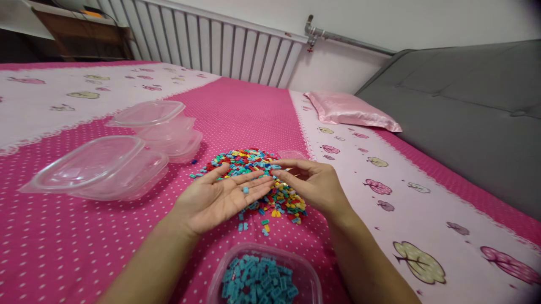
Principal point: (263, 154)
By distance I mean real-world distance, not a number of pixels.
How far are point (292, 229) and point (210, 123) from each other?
1.657 feet

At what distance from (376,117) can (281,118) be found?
60.4cm

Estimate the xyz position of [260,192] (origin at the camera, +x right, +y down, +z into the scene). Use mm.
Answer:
(-5, 83, 219)

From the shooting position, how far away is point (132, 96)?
54.2 centimetres

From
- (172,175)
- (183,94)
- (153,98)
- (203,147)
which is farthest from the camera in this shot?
(183,94)

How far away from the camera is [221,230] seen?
0.225 metres

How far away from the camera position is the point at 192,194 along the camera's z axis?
0.164 metres

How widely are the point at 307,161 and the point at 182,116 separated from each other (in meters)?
0.295

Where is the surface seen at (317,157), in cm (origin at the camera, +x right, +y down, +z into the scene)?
(19.2, 1.7, 47.5)

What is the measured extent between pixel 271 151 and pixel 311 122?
45.6 cm

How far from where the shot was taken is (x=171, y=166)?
312 mm

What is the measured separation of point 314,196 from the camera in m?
0.162

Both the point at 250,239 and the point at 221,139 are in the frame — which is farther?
the point at 221,139

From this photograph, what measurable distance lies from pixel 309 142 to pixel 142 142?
0.518 metres

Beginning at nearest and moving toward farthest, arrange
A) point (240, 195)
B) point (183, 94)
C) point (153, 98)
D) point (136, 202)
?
point (240, 195) < point (136, 202) < point (153, 98) < point (183, 94)

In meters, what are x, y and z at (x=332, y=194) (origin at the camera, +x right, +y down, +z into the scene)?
(0.083, 0.066, 0.160)

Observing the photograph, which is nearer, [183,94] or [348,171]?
[348,171]

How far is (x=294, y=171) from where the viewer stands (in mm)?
223

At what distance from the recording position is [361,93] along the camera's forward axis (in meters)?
1.287

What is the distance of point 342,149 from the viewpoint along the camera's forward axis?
566mm

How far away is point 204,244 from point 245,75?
5.662 ft

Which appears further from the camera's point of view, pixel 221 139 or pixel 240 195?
pixel 221 139

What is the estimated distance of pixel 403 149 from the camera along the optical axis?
2.159 feet
